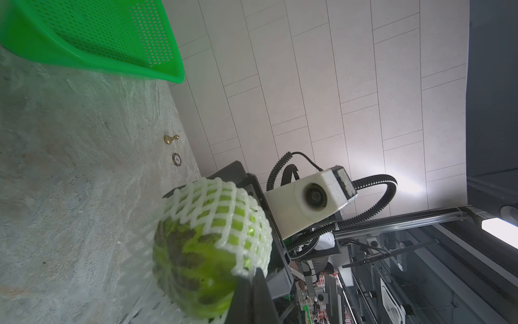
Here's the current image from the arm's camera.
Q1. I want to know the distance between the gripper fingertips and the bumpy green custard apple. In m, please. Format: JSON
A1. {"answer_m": 0.03}

